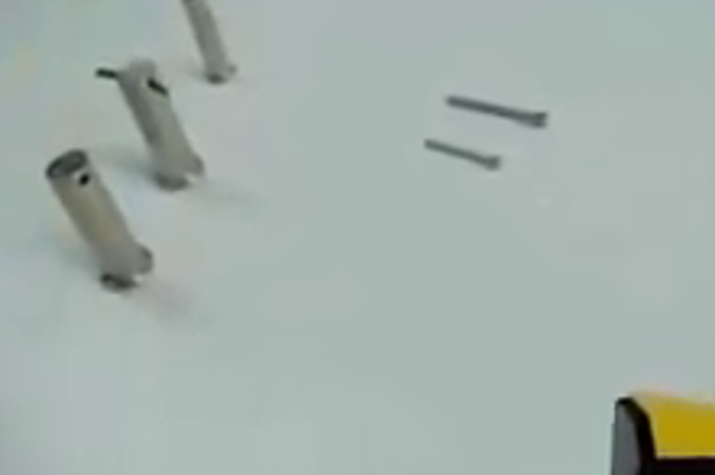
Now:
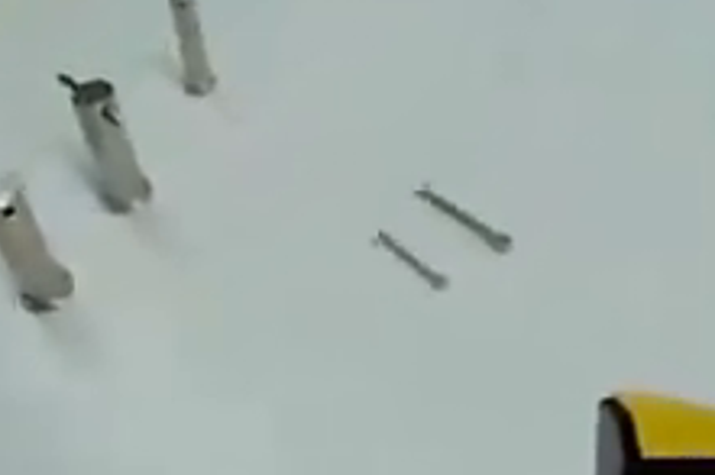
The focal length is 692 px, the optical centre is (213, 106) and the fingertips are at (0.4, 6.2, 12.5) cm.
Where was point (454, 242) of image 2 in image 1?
[496, 130]
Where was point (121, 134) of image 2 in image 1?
[168, 104]
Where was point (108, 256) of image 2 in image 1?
[175, 229]
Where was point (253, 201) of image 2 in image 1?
[301, 148]
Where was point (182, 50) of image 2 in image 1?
[199, 42]
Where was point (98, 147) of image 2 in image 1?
[148, 124]
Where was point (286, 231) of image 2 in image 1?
[339, 161]
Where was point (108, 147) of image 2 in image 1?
[158, 119]
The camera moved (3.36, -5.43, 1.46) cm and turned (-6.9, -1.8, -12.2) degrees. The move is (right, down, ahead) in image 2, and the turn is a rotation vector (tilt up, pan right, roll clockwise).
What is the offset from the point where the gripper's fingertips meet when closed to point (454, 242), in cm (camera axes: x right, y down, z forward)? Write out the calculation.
In image 1: (496, 130)
Lens distortion: significant, but it mostly cancels in the depth
With the camera's turn undone = (496, 130) rotated by (6.9, 1.8, 12.2) degrees = (518, 109)
Disparity in y = 109 - 242 = -133 px
Pixels from centre = 109 - 106 = 3 px
Depth = (focal length × move down - pixels from centre × move ahead) / disparity = (692 × (-5.43) - 3 × 1.46) / (-133) = (-3757.56 - 4.38) / (-133) = -3761.94 / (-133) = 28.3 cm
Right of the camera ≈ 10.4 cm
Down from the camera ≈ 5.9 cm
From the fingertips = (right, down, depth) - fingertips = (10.4, 5.9, 28.3) - (0.4, 6.2, 12.5) = (10.0, -0.3, 15.8) cm
Between the fingers? no
